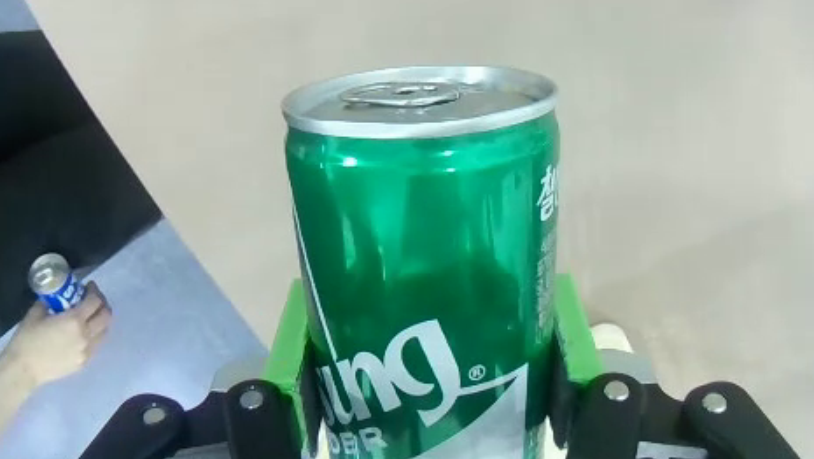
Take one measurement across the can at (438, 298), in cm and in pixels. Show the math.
Actual size: about 4.5 cm
Edges: (309, 308), (550, 290)
Apparent size = sqrt((550 - 309)^2 + (308 - 290)^2) = 242 px
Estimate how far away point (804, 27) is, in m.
0.318
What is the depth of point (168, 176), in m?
0.416
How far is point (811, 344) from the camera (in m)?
0.392
